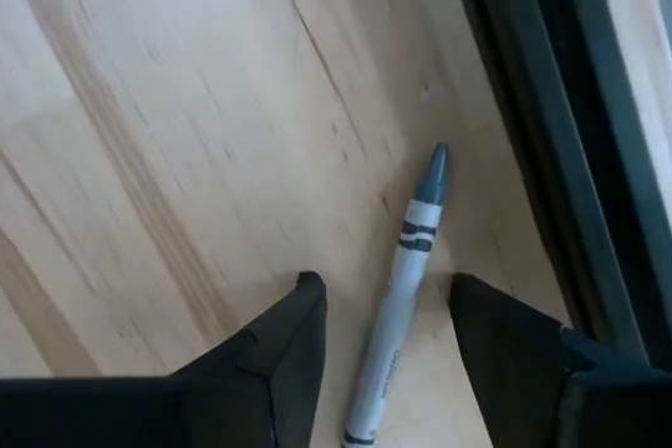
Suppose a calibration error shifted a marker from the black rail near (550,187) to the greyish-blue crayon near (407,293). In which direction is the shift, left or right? left
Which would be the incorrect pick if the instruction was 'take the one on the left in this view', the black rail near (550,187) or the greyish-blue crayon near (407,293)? the black rail
